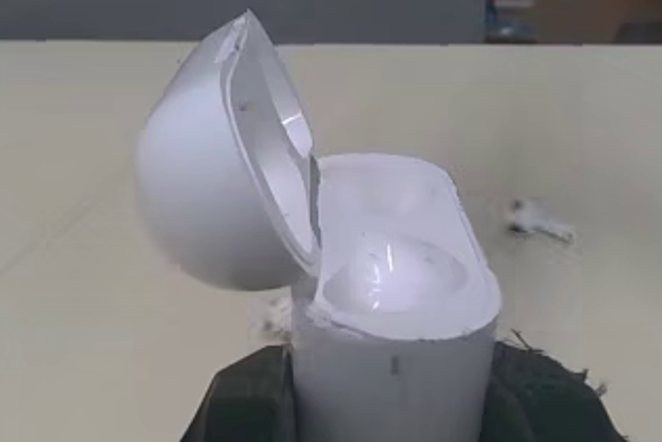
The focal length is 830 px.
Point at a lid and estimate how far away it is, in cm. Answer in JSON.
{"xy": [227, 177], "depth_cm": 7.7}
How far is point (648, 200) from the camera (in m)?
0.374
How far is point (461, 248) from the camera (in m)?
0.086
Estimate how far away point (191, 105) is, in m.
0.079
